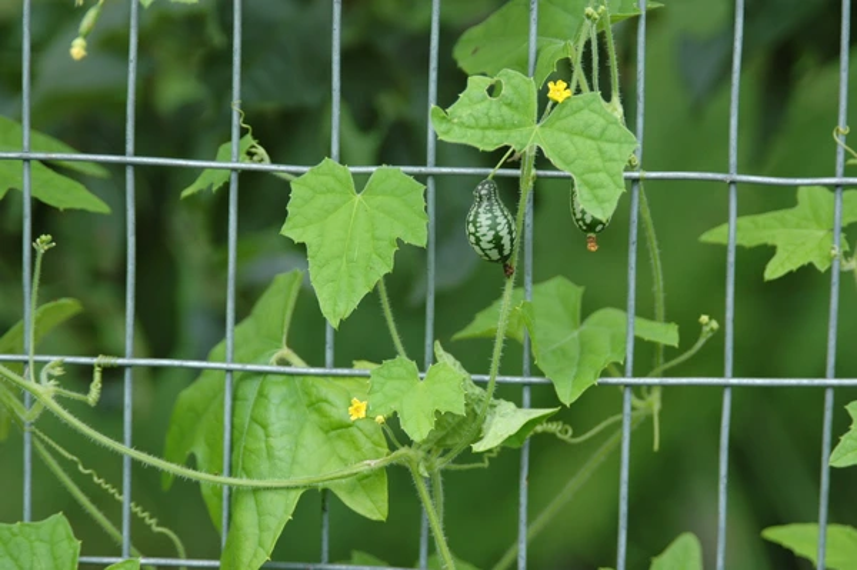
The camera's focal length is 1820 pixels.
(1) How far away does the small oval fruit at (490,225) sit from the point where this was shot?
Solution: 868 millimeters
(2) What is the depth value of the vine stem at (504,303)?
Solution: 872 millimeters
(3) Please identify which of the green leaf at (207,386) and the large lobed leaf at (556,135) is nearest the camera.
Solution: the large lobed leaf
